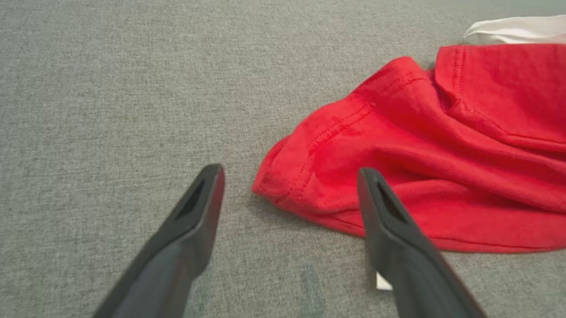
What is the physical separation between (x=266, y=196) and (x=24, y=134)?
12.2 centimetres

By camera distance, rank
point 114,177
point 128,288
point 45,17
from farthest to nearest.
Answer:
1. point 45,17
2. point 114,177
3. point 128,288

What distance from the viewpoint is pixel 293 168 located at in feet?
0.489

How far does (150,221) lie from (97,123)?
64mm

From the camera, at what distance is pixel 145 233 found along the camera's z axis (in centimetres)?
14.0

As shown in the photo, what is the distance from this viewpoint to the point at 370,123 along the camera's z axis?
183mm

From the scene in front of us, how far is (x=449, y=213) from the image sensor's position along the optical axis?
16.6cm

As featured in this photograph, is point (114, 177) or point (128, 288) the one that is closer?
point (128, 288)

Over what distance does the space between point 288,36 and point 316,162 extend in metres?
0.127

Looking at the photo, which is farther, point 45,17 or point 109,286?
point 45,17

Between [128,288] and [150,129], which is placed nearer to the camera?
[128,288]

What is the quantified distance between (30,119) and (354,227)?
167mm

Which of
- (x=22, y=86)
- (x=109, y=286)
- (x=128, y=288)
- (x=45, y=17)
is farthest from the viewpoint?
(x=45, y=17)

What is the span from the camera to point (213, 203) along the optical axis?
9.1 cm

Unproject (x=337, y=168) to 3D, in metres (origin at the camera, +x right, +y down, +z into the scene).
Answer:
(0.027, 0.004, 0.161)

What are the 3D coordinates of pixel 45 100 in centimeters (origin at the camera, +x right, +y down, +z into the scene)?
(-12.4, -3.1, 17.0)

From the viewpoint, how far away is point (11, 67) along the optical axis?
180 millimetres

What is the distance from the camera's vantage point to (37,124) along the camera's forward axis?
161 millimetres

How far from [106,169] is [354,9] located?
0.250m

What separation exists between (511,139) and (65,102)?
0.808 ft

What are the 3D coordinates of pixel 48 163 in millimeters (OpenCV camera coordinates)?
(-108, 2, 150)

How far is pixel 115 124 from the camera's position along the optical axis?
0.169 metres

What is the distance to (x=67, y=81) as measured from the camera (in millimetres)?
180
